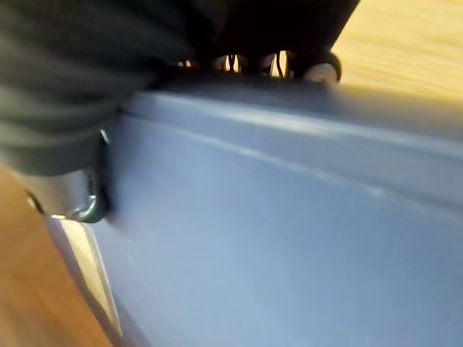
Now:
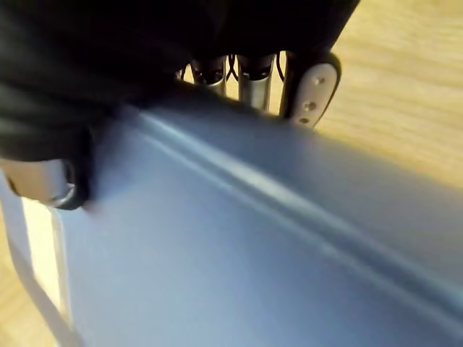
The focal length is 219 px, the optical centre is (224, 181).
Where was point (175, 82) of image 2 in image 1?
on the gripper
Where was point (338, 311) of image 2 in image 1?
out of view
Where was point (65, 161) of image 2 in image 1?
on the gripper
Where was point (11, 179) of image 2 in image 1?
on the gripper
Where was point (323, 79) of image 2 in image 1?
on the gripper
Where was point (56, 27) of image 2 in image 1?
on the gripper
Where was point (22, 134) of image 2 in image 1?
on the gripper
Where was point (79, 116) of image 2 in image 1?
on the gripper
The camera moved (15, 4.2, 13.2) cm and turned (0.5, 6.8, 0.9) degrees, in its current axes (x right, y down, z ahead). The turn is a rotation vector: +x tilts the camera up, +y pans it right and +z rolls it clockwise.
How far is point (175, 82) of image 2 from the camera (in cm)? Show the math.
In image 1: it moves with the camera, so can't triangulate
Depth ≈ 8.1 cm
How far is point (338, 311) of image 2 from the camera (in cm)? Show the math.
In image 1: out of view, so can't triangulate
Depth ≈ 5.2 cm
